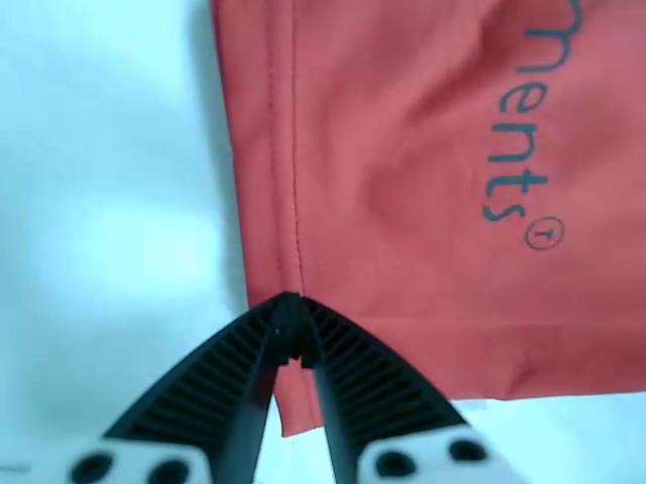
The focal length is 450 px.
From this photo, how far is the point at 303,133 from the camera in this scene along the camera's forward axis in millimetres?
128

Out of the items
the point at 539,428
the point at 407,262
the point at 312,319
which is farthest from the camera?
the point at 539,428

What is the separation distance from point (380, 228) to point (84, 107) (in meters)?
0.092

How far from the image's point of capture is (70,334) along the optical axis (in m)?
0.163

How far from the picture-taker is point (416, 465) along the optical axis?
0.240ft

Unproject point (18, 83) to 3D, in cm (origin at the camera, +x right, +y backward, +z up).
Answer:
(-8.4, -12.5, 4.4)

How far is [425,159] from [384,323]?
0.192 feet

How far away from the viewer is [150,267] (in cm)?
15.2

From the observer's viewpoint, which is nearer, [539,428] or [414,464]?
[414,464]

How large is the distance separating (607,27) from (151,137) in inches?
5.03

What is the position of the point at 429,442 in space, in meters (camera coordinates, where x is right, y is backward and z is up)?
(0.018, -0.077, -0.034)

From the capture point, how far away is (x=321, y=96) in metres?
0.124

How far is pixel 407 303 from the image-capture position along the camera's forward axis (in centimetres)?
15.5

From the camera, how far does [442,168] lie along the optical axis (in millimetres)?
134

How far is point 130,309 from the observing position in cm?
15.9

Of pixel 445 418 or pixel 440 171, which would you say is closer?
pixel 445 418

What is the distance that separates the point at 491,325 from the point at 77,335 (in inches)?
5.77

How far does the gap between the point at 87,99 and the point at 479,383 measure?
161 millimetres

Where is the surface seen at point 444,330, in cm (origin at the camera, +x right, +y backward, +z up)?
(4.3, -16.0, -3.1)

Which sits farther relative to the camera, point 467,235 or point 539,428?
point 539,428

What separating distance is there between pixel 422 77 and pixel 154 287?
0.108 metres

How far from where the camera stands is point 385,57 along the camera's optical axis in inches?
4.73

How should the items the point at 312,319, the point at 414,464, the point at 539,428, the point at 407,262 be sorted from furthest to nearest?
the point at 539,428, the point at 407,262, the point at 312,319, the point at 414,464
